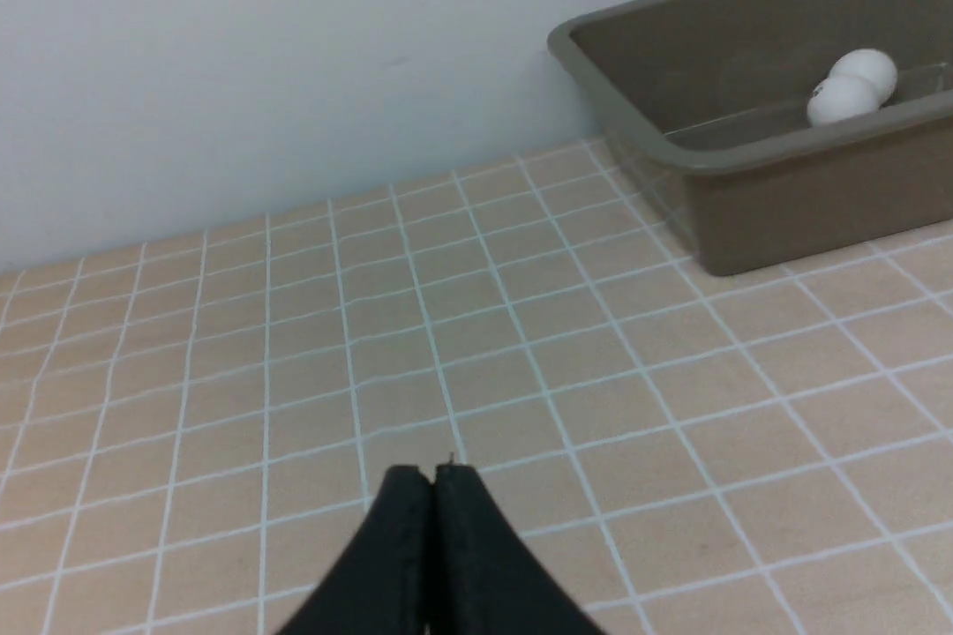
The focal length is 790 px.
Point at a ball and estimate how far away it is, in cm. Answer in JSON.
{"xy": [865, 63], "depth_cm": 50.9}
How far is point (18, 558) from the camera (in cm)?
37.6
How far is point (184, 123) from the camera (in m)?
0.568
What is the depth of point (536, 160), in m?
0.581
